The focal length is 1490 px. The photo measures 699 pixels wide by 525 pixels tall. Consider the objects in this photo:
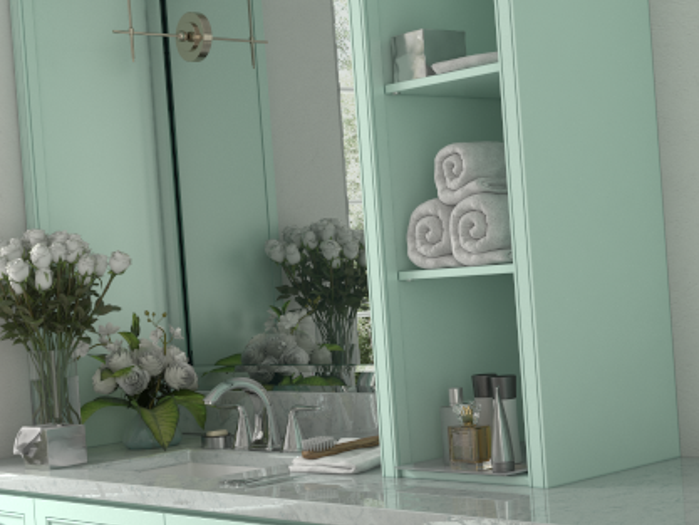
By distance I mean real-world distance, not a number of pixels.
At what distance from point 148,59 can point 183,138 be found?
0.96ft

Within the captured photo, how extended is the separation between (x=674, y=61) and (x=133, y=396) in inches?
75.3

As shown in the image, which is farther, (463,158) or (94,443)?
(94,443)

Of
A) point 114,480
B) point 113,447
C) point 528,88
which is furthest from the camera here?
point 113,447

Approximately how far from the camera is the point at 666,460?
318 centimetres

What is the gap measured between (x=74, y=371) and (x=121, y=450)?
28cm

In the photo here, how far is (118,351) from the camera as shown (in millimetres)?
4335

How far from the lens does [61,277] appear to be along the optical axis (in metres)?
4.24

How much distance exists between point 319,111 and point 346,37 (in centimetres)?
23

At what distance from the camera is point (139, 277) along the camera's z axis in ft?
15.2

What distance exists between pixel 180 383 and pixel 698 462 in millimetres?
1705

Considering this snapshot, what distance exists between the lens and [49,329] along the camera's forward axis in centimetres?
417

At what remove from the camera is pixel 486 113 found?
11.6 feet

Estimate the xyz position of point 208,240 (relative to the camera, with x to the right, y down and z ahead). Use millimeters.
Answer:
(-418, -65, 4535)

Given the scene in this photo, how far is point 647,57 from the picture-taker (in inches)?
127

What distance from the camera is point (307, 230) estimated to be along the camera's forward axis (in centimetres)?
417

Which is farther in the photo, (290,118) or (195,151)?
(195,151)

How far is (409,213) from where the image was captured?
11.0 ft

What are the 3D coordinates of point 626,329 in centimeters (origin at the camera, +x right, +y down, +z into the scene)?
(59, 14, 312)

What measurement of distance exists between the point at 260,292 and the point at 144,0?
1031 millimetres

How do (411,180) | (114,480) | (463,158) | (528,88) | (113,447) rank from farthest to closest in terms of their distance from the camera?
(113,447) → (114,480) → (411,180) → (463,158) → (528,88)

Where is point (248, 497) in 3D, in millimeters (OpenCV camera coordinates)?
(-212, 501, 3208)

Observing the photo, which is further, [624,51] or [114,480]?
[114,480]
